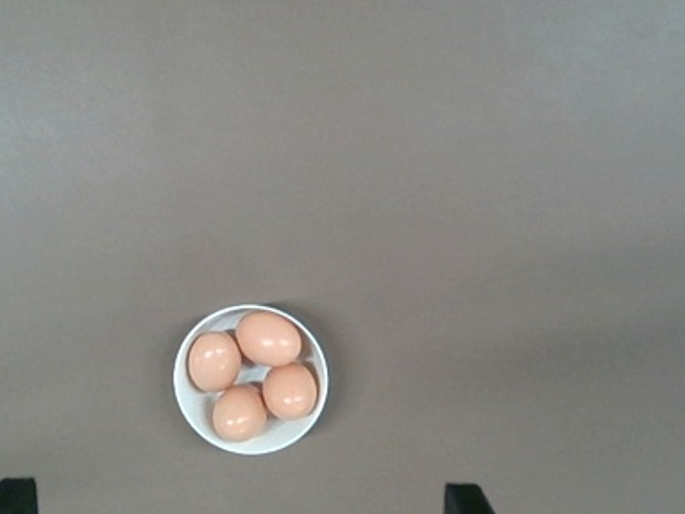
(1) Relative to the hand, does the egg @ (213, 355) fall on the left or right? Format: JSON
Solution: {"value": "left"}
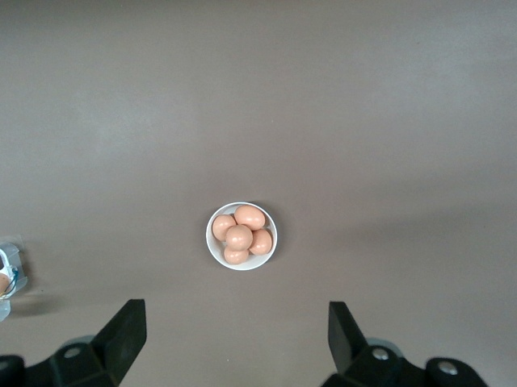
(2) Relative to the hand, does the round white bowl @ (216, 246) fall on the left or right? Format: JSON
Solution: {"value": "left"}
